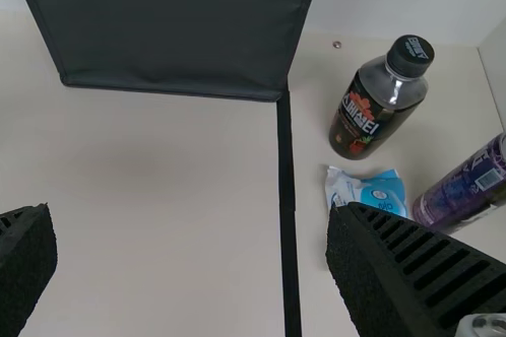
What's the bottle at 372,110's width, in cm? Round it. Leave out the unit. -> 7
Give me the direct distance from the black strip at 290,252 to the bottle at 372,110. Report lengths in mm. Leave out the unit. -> 177
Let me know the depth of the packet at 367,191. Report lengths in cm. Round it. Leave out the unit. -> 43
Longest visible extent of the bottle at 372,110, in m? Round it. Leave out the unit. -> 0.16
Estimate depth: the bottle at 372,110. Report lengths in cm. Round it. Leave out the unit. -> 42
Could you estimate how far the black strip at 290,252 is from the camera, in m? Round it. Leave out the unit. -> 0.45
